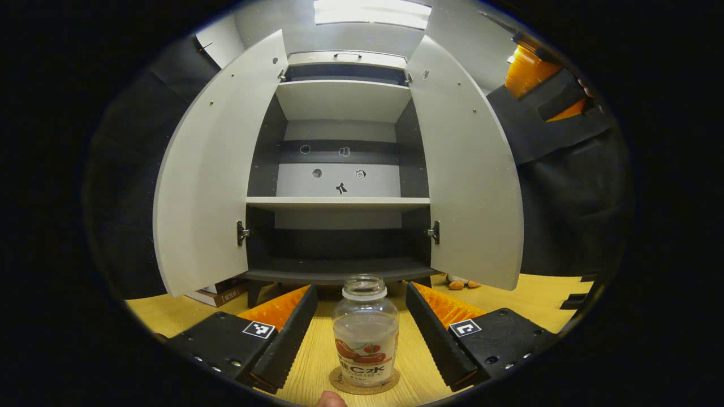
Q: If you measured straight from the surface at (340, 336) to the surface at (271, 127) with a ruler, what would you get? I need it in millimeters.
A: ~606 millimetres
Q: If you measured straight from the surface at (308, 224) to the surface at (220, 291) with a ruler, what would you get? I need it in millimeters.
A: ~386 millimetres
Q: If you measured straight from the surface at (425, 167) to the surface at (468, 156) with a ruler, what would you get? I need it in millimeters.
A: ~181 millimetres
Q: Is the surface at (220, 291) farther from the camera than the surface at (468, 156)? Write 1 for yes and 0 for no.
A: 1
